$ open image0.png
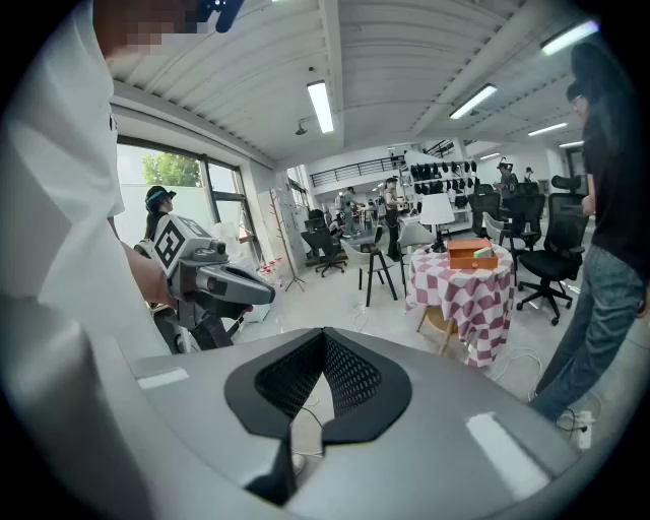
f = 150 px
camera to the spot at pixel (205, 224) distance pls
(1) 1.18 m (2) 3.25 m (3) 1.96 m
3

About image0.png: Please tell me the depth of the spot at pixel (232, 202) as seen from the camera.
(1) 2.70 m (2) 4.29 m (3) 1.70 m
1

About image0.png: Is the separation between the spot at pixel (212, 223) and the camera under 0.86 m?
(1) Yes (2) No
2

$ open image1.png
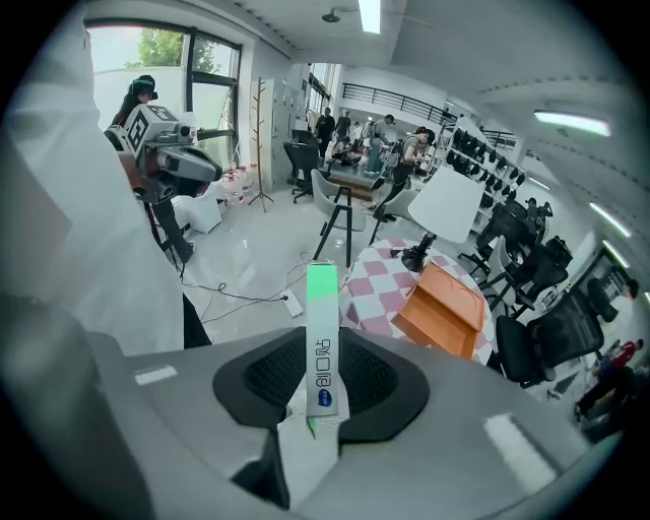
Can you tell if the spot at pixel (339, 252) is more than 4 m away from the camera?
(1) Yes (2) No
2

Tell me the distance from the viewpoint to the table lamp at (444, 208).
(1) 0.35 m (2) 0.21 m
1

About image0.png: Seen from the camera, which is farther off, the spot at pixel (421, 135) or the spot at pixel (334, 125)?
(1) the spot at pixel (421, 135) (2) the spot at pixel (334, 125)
1

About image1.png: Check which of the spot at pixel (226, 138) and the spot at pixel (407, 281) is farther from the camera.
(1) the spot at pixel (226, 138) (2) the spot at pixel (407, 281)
1

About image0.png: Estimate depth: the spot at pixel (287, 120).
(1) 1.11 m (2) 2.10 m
2

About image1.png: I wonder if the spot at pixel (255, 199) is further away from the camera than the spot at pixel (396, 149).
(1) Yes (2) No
1

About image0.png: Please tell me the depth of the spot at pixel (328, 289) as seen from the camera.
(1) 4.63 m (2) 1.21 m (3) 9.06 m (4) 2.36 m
4

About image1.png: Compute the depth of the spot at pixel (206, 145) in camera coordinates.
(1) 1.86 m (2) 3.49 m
1

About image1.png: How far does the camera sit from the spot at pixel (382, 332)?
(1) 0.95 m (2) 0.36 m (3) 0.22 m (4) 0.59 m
2

